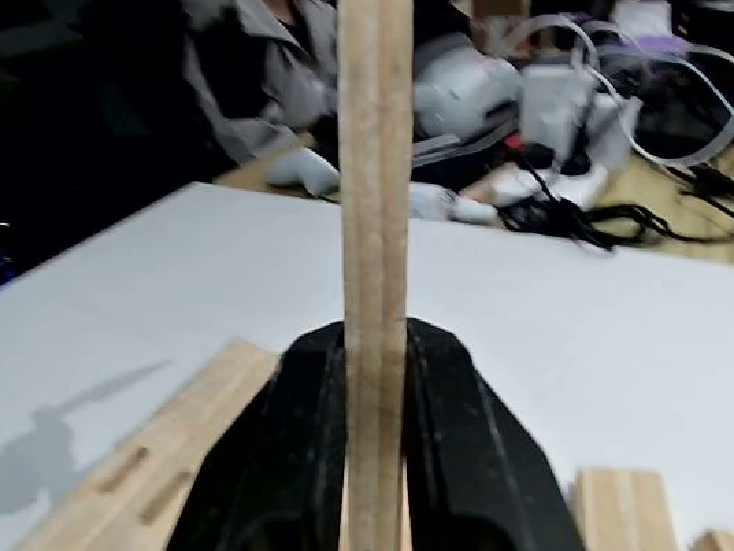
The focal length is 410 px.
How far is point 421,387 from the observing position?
0.073 m

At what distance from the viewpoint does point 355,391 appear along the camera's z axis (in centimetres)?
8.1

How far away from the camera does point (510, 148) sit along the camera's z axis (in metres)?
0.483

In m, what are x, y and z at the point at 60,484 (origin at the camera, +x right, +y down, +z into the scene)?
(-0.181, 0.124, 0.242)

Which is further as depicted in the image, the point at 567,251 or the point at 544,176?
the point at 544,176

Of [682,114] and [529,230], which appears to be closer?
[529,230]

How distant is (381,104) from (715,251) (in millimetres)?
390

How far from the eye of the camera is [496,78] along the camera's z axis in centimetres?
53.0

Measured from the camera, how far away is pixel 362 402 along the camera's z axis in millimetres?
81

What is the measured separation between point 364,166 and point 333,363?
0.120 ft

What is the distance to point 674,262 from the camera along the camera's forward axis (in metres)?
0.326

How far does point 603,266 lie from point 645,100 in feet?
1.038

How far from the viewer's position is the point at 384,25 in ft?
0.241

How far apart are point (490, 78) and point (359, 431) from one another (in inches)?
21.34

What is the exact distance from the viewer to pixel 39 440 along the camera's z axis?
0.271 metres

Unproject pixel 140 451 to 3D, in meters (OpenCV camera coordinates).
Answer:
(-0.125, 0.097, 0.227)

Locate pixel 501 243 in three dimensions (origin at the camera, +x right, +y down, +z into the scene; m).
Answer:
(0.123, -0.029, 0.379)

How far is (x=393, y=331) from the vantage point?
78 mm

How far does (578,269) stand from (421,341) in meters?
0.298

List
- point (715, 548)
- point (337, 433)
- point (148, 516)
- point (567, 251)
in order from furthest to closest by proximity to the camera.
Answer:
point (567, 251)
point (148, 516)
point (715, 548)
point (337, 433)

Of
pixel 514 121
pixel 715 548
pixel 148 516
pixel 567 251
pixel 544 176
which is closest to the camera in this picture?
pixel 715 548

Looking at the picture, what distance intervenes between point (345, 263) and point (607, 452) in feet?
0.685

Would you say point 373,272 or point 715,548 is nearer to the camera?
point 373,272
